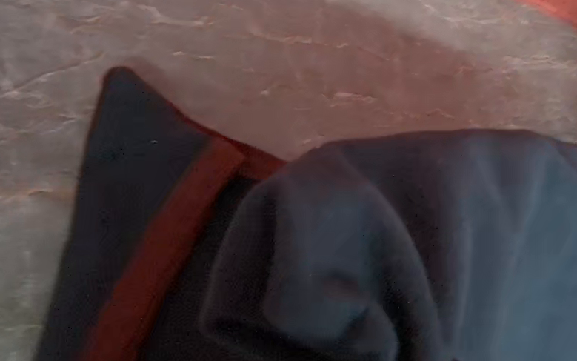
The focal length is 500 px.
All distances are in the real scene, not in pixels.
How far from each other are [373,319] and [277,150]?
23.7 cm

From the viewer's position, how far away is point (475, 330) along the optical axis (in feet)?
0.359

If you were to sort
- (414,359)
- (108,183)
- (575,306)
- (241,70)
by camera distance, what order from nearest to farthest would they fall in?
(414,359)
(575,306)
(108,183)
(241,70)

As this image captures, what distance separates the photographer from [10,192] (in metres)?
0.267

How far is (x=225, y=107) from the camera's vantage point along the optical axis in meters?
0.314

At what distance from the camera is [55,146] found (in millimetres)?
278

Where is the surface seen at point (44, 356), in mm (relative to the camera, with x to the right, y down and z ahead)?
(-94, 64, 252)

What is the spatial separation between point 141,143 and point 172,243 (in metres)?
0.052

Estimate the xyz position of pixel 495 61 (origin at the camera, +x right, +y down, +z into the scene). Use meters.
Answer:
(0.190, -0.101, 0.423)

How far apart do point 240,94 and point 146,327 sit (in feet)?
0.422

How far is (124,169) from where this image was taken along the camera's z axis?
11.01 inches

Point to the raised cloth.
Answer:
[412, 239]

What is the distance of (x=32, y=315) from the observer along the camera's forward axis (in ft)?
0.844

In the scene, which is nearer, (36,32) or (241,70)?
(36,32)

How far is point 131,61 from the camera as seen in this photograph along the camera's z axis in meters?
0.302

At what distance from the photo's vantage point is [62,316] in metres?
0.257

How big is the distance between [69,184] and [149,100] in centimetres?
5.2

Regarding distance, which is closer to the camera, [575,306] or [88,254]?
[575,306]
